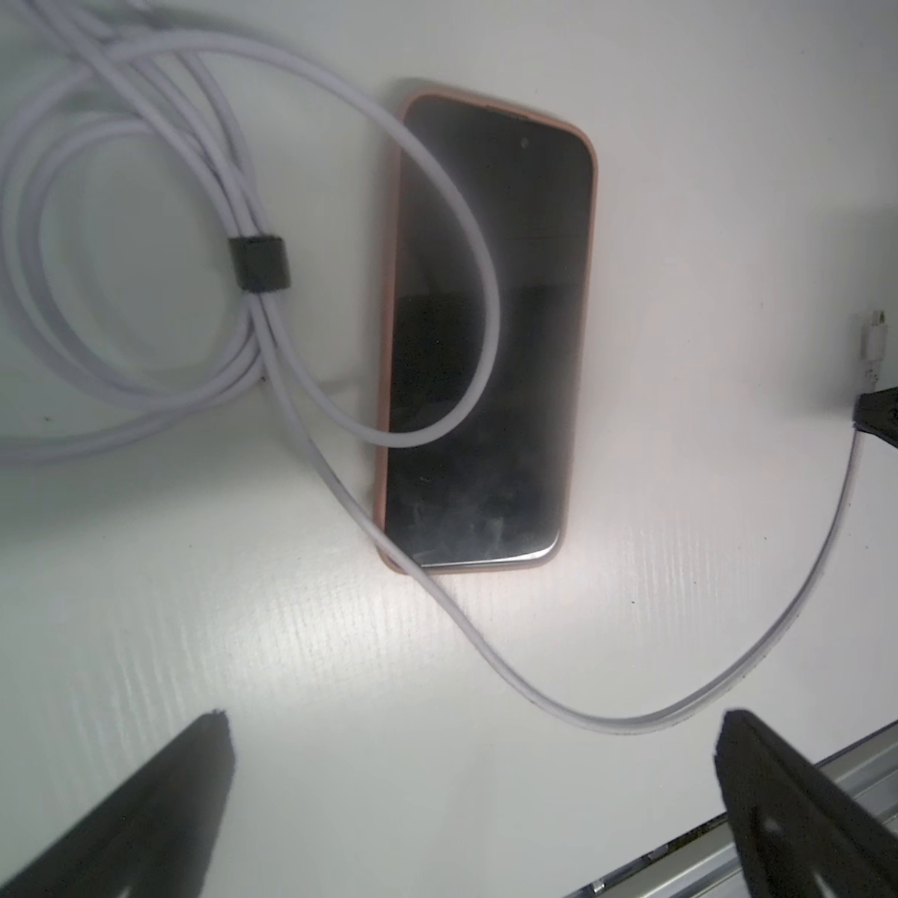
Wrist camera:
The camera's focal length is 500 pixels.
[request] Depth estimate for the phone @ (471, 497), please. (Unit: millimetres) Just the number.
[reply] 179
